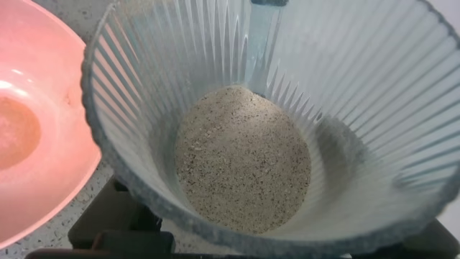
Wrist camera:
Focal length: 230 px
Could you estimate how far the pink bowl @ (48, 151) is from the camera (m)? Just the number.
0.177

